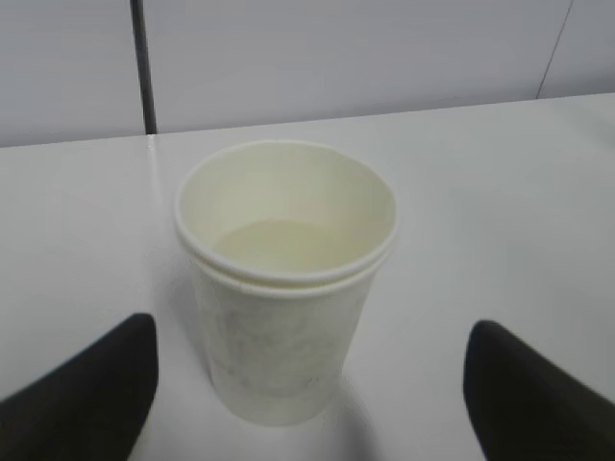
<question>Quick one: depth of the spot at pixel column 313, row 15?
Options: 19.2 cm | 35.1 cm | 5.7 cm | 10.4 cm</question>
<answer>35.1 cm</answer>
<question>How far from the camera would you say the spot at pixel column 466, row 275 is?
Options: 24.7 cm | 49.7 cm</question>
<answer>24.7 cm</answer>
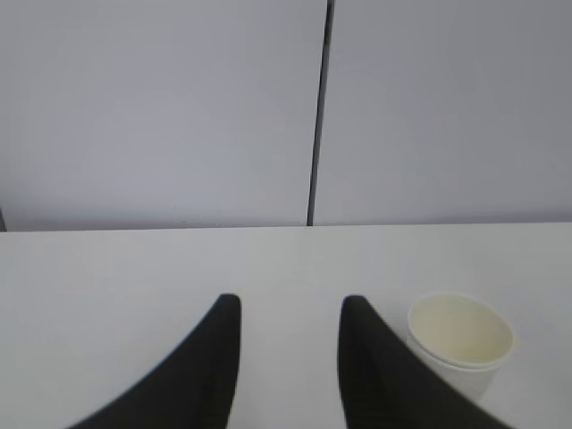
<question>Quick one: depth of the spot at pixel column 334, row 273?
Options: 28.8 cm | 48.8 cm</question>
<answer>48.8 cm</answer>
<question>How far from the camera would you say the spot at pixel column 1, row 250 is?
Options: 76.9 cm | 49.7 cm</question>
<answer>49.7 cm</answer>
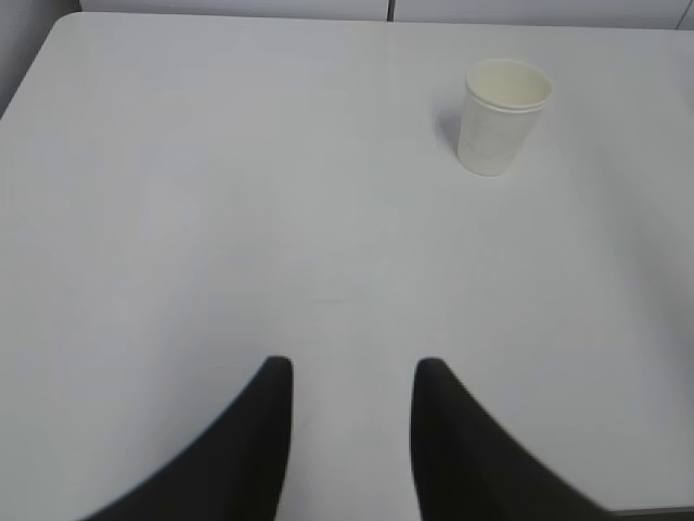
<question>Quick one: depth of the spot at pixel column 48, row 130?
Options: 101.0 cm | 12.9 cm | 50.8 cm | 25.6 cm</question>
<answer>50.8 cm</answer>
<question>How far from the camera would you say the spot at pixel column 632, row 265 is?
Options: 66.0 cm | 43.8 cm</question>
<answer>43.8 cm</answer>
